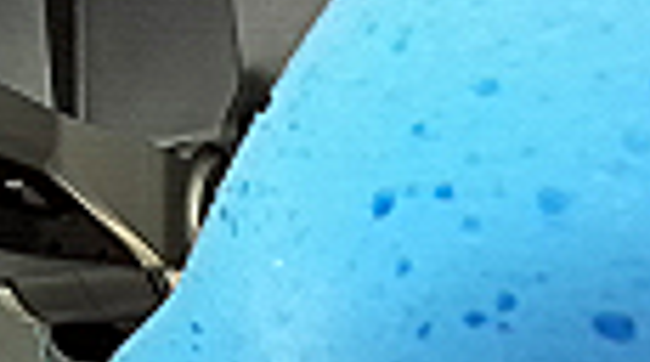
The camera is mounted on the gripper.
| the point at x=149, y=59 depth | 0.45 meters |
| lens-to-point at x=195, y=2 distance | 0.45 meters |
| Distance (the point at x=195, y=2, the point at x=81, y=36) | 0.13 meters |
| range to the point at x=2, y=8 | 0.46 meters |
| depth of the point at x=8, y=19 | 0.46 meters |
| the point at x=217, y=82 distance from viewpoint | 0.43 meters |
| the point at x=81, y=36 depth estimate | 0.47 meters |
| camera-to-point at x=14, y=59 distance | 0.45 meters |
